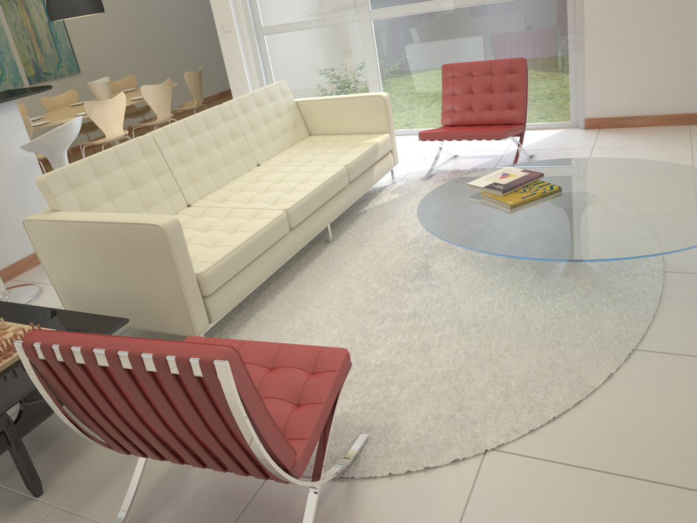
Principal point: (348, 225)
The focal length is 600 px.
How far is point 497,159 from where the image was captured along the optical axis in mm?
5048

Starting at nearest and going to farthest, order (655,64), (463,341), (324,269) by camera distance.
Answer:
(463,341)
(324,269)
(655,64)

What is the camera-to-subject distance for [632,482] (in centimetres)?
187

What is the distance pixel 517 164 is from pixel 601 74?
2205 mm

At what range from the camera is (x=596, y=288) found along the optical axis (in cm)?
292

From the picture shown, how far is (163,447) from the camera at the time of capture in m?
1.81

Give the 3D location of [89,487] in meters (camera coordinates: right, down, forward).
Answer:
(-0.97, 0.97, 2.25)

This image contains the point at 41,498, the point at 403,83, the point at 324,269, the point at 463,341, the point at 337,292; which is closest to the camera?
the point at 41,498

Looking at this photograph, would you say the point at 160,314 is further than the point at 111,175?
No

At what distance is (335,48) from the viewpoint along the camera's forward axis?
6.26m

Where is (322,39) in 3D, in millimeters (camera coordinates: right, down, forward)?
(-266, -1947, 6286)

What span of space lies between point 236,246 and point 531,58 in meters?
3.67

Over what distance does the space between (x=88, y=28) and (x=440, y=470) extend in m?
8.42

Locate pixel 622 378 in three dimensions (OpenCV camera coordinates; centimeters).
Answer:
(105, 59, 231)

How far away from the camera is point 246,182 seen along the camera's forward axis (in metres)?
4.08

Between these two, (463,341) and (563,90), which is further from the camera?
(563,90)

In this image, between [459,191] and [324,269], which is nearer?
[459,191]

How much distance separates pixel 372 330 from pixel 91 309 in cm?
145

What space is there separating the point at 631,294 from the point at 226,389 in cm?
213

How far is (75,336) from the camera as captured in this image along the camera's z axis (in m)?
1.62

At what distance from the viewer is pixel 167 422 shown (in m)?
1.68

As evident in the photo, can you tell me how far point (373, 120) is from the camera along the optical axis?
4.71m

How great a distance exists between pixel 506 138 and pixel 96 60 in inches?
262
